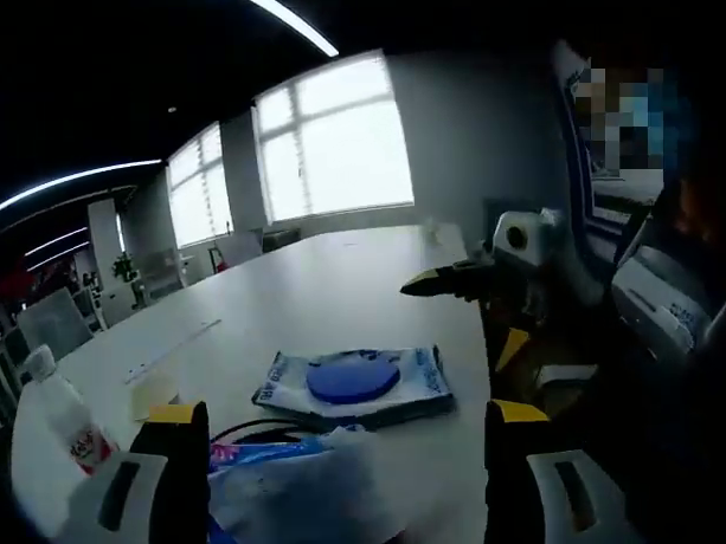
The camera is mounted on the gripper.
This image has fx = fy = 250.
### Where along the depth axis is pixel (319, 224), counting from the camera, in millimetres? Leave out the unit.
2777

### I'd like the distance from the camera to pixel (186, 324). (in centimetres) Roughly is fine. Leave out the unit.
55

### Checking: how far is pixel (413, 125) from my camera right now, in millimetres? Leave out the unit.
2074

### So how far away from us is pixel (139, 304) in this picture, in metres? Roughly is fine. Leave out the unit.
1.97

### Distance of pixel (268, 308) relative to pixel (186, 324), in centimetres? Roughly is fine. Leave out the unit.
25

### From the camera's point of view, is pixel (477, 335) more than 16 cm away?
Yes.

